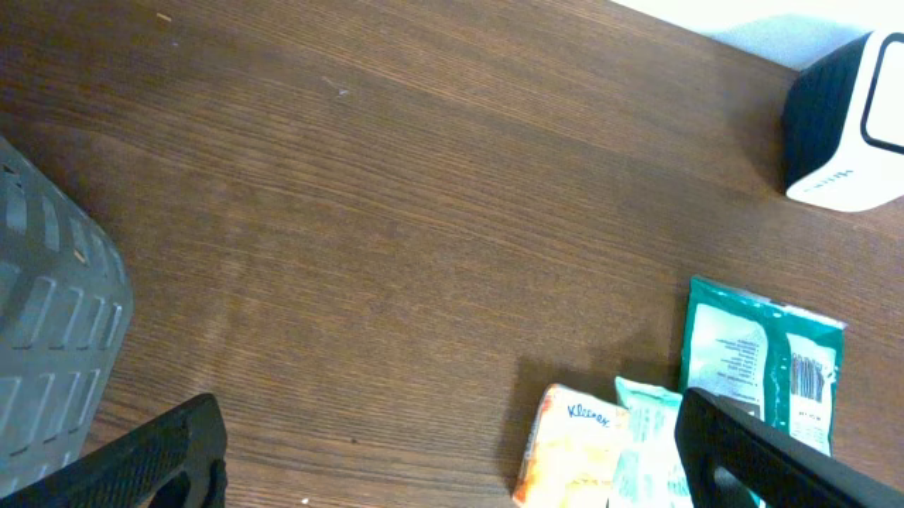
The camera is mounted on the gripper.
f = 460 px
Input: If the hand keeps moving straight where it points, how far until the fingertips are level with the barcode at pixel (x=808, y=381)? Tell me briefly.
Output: Roughly 195 mm.
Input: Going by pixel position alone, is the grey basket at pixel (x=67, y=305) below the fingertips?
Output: No.
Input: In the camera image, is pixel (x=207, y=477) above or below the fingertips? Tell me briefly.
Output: In the camera image, pixel (x=207, y=477) is below the fingertips.
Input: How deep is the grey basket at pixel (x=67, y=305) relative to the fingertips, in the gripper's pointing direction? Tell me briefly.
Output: Close to 89 mm.
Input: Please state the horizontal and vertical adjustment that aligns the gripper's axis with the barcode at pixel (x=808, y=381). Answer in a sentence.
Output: To line the gripper up with the barcode at pixel (x=808, y=381) in its own frame, it should move 268 mm right and 164 mm down.
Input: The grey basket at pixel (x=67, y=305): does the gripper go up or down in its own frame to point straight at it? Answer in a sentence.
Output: In the gripper's frame, pointing straight at the grey basket at pixel (x=67, y=305) requires the gripper to move down.
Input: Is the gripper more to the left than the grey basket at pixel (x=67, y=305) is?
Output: No.
